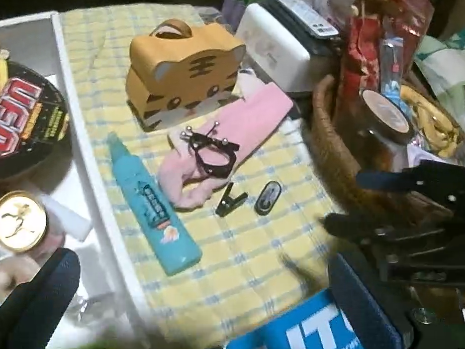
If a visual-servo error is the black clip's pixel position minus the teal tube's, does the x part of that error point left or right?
right
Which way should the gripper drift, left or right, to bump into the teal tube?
left
